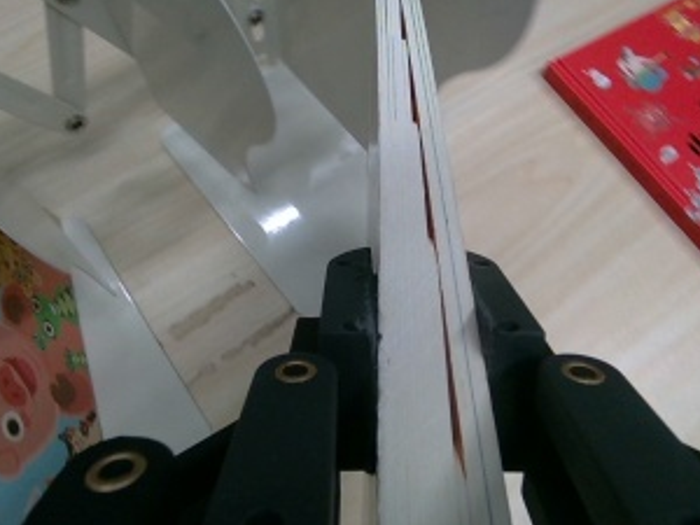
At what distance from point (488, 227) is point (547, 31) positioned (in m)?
0.15

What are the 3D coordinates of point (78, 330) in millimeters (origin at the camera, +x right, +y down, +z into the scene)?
(-123, 31, 232)

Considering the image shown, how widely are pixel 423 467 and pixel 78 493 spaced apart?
0.132ft

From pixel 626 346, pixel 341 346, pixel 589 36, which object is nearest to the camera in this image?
pixel 341 346

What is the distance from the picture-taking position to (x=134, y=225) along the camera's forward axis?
258 mm

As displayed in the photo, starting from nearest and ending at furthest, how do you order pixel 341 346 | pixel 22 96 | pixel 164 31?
pixel 341 346 < pixel 164 31 < pixel 22 96

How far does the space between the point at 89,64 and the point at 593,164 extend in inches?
11.62

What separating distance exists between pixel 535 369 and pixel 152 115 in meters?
0.27

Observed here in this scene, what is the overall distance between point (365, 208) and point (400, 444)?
20.3 centimetres

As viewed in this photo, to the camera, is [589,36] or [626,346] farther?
[589,36]

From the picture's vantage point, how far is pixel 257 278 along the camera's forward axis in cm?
25.0

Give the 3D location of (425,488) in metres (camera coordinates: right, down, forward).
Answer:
(0.010, 0.029, 0.064)

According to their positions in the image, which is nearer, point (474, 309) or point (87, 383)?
point (474, 309)

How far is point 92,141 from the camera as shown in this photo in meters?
0.28

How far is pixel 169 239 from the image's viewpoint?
10.09 inches

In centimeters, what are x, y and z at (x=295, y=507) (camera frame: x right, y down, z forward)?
(-0.5, 2.4, 5.0)

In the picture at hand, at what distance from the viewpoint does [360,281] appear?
93mm

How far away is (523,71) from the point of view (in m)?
0.31

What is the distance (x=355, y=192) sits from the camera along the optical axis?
0.27m

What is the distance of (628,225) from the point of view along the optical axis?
0.884ft

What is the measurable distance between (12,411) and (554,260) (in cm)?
24.2

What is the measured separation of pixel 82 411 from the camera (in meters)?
0.21

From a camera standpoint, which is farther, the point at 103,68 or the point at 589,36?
the point at 589,36
